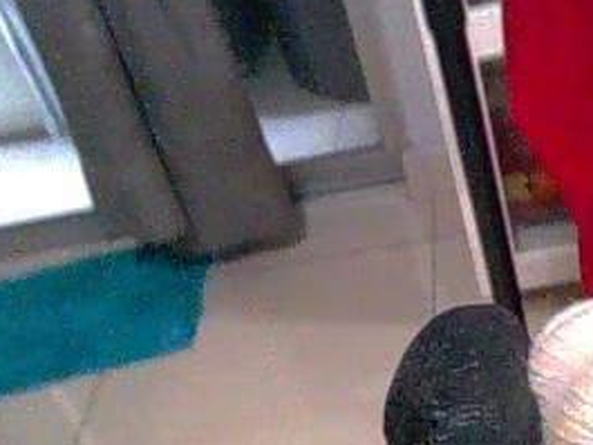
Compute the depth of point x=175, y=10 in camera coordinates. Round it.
131 centimetres

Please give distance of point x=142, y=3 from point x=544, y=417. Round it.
129 centimetres

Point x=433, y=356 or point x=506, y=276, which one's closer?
Point x=433, y=356

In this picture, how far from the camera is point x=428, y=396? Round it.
7 centimetres

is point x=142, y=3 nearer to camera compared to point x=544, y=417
No

